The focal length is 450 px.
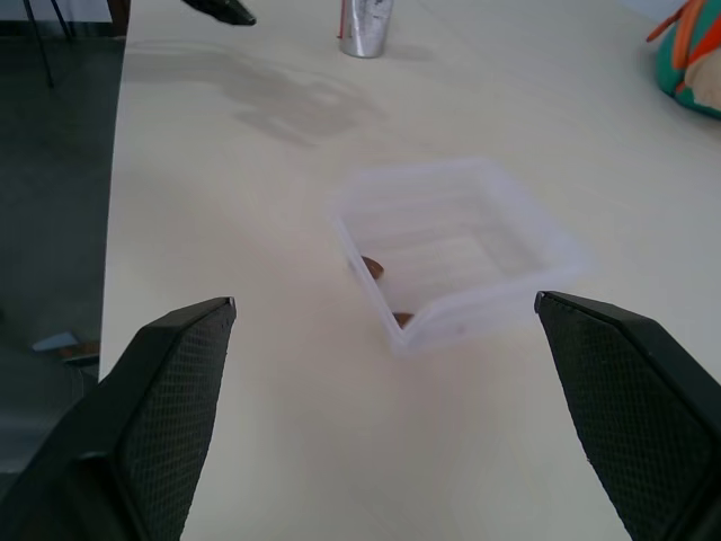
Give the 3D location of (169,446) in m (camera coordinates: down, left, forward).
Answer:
(0.027, 0.027, 0.066)

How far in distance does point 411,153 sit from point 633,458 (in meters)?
0.309

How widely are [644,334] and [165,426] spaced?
2.98 inches

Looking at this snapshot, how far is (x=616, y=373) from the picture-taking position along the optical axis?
0.240 ft

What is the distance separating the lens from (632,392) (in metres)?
0.069

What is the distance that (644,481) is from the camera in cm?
6.6

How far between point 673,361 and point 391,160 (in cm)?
29.4

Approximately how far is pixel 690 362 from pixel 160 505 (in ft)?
0.261

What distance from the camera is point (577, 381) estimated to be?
85mm

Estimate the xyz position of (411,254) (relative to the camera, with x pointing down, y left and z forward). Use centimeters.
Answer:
(-0.8, -3.4, 27.1)

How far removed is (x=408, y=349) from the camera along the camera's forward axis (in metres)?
0.216

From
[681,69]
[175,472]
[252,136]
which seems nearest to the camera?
[175,472]

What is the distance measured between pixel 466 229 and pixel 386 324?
0.370 feet

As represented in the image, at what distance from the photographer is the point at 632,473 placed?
69 mm

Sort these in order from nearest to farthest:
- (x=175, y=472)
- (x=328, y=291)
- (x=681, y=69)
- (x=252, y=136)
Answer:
(x=175, y=472), (x=328, y=291), (x=252, y=136), (x=681, y=69)

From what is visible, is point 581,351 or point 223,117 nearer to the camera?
point 581,351

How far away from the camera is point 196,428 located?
3.03 inches

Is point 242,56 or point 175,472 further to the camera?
point 242,56

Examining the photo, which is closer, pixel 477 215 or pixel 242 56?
pixel 477 215

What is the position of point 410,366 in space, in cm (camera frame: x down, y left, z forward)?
(4.6, -2.6, 20.8)

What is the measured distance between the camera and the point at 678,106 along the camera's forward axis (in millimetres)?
480

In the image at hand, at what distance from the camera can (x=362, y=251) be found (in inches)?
10.44

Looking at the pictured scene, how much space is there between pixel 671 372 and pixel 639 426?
10 mm
